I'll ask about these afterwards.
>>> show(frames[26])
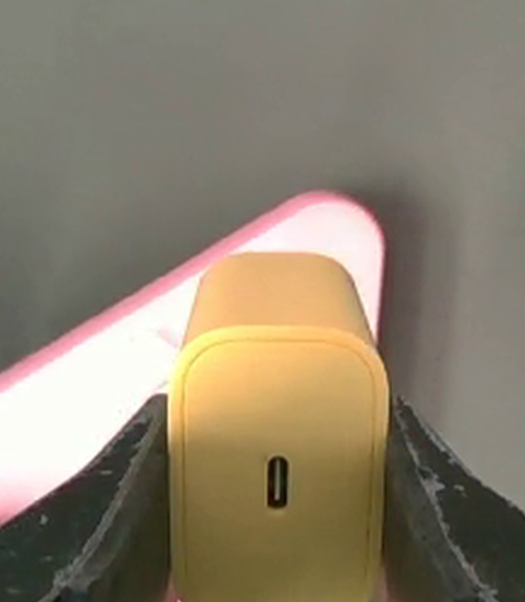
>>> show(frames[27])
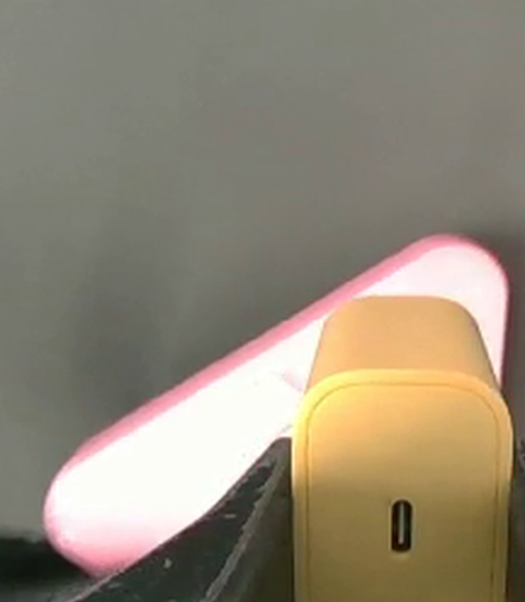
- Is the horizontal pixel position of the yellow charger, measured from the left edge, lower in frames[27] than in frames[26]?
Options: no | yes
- no
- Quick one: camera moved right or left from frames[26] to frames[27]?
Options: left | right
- left
